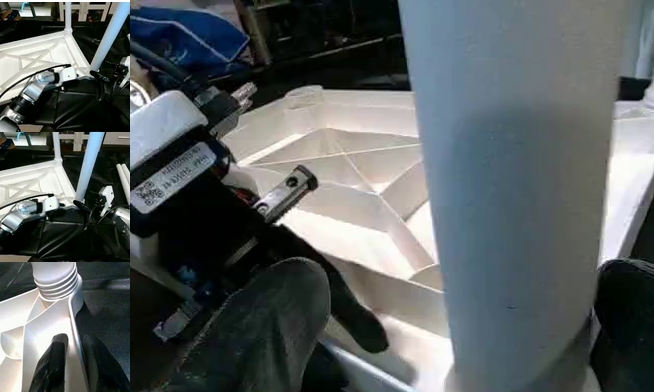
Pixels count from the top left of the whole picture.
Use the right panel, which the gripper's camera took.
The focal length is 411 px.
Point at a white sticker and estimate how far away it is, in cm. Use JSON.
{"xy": [164, 181], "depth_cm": 18.0}
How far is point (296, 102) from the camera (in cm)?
60.1
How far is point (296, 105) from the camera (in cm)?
59.7
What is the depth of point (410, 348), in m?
0.24
